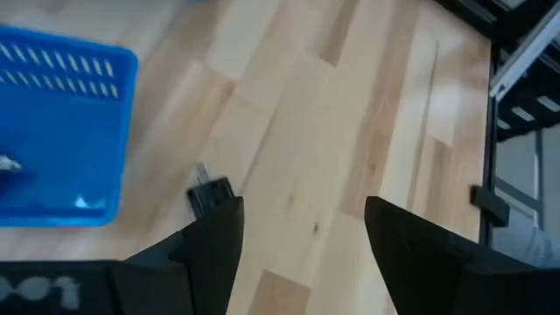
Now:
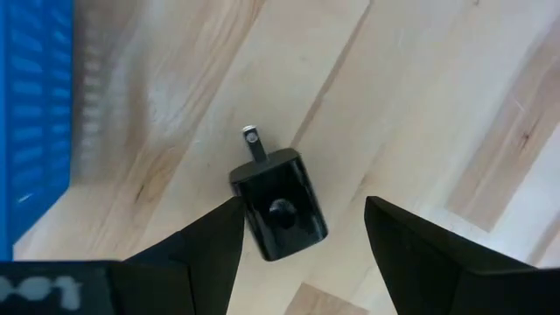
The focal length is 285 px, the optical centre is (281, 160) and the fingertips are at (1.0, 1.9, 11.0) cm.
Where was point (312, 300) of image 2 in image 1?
[272, 283]
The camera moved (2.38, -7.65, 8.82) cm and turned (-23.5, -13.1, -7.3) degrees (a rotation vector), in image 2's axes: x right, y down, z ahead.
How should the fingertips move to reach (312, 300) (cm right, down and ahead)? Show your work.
Same point in image 1: (272, 283)
Lens distortion: small
Corrected for the turn = (272, 283) rotated by (23.5, 13.1, 7.3) degrees = (329, 162)
Parallax in y = 162 - 300 = -138 px
Pixels from centre = 162 - 160 = 2 px
Depth = (focal length * move down - pixels from centre * move ahead) / parallax = (285 * (-7.65) - 2 * 8.82) / (-138) = (-2180.25 - 17.64) / (-138) = -2197.89 / (-138) = 15.9 cm
Right of the camera = (x - centre x) * depth / focal length = (312 - 281) * 15.9 / 285 = 1.7 cm
Down from the camera = (y - centre y) * depth / focal length = (300 - 160) * 15.9 / 285 = 7.8 cm
Offset = (right, down, depth) - fingertips = (1.7, 7.8, 15.9) - (1.0, 1.9, 11.0) = (0.7, 5.9, 4.9) cm
If I closed now, would that point be between the fingertips? no
